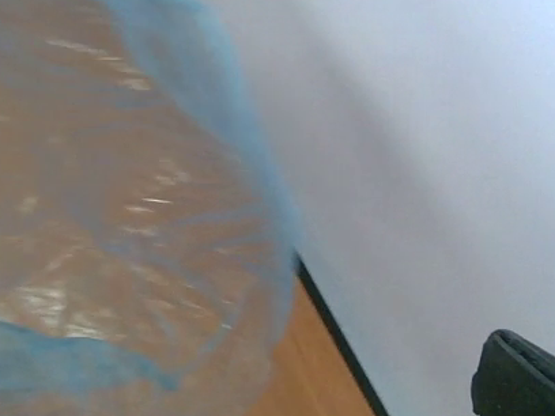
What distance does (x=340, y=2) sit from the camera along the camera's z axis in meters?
0.484

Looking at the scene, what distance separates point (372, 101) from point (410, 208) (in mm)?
102

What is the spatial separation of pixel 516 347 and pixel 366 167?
1.418ft

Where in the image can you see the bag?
[42,219]

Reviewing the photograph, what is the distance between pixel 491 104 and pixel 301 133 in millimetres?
211

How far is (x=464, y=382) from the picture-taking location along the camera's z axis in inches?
19.82

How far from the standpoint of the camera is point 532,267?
424mm

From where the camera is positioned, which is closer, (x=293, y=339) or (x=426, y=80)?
(x=426, y=80)

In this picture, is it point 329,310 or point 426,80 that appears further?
point 329,310

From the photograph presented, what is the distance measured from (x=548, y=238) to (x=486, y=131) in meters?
0.089

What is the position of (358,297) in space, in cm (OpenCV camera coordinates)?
(8.2, 9.1, 57.4)

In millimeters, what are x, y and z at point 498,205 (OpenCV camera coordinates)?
(169, -2, 429)

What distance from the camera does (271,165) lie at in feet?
2.008

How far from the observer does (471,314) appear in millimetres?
477

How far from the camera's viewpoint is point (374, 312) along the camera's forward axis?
1.848 ft

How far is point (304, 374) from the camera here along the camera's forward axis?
549 millimetres

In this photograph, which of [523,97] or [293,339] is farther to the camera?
[293,339]

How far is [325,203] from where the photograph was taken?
22.53 inches
